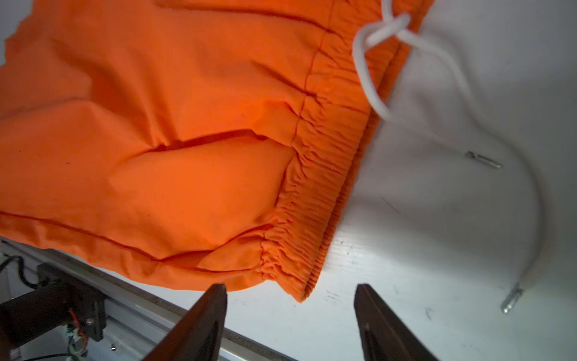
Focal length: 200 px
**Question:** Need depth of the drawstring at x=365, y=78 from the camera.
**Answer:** 118 millimeters.

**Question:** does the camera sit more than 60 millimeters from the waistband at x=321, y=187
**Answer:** Yes.

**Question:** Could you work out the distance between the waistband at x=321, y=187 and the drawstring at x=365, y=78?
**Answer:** 68 millimeters.

